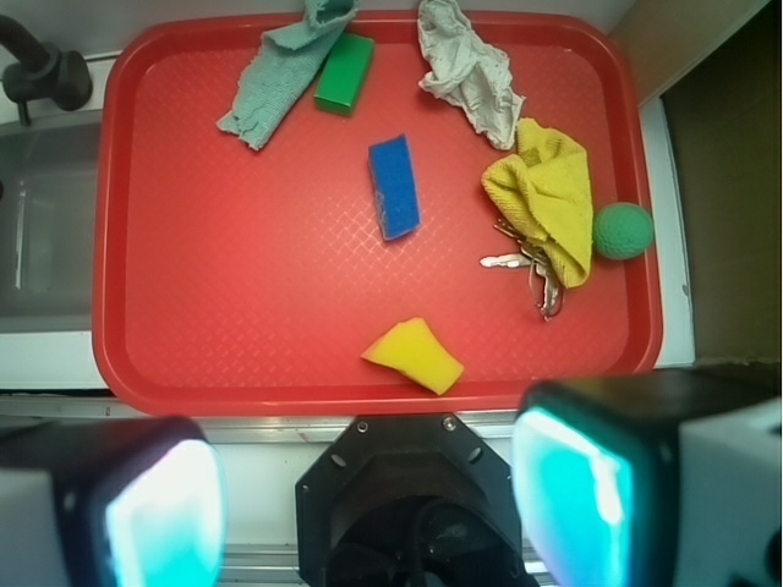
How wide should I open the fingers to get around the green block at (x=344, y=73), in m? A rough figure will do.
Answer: 0.03 m
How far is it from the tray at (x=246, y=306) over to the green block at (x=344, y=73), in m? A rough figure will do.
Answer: 0.18 m
